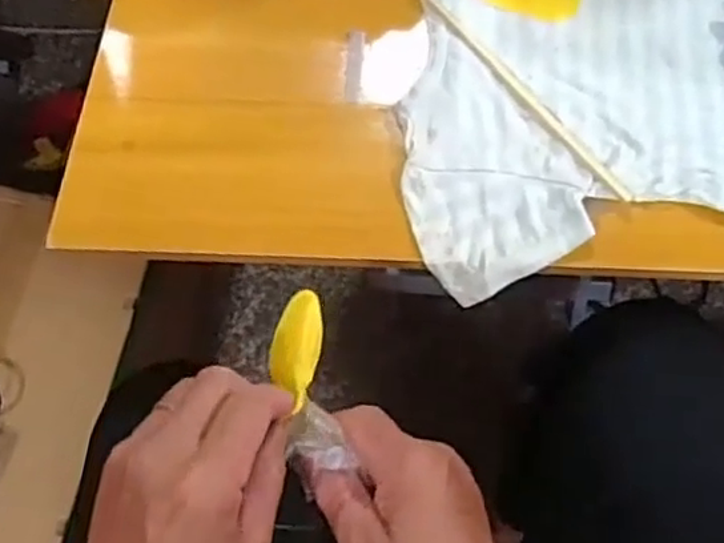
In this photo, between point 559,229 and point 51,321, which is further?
point 51,321

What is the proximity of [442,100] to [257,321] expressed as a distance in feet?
1.837

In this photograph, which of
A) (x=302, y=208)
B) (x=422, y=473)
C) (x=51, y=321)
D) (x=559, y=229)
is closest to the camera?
(x=422, y=473)

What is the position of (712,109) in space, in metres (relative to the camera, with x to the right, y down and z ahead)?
(0.233, -0.108, 0.494)

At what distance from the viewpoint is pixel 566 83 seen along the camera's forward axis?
510 mm

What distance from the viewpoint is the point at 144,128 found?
545 mm

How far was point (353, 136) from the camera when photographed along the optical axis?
1.882ft

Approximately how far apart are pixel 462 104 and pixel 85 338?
511mm

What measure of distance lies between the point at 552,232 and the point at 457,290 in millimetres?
70

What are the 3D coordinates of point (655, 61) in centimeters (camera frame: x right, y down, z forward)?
(20.3, -14.5, 51.2)

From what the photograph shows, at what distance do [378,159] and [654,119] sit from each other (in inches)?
7.67

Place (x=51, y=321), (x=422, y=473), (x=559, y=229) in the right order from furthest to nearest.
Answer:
(x=51, y=321), (x=559, y=229), (x=422, y=473)

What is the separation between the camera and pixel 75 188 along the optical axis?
0.515 meters

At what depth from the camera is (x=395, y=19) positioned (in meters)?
0.570

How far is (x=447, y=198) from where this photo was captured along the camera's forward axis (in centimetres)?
48.8

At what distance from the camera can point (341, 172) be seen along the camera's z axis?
0.566 metres

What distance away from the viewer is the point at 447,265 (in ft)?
1.575

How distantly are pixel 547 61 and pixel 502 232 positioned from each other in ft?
0.437

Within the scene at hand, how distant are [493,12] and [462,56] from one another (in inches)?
1.81

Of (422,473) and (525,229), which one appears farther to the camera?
(525,229)

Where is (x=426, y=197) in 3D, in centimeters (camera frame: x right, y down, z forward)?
(4.2, -4.8, 49.0)

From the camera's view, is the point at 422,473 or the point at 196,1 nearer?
the point at 422,473

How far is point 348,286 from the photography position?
1023 millimetres
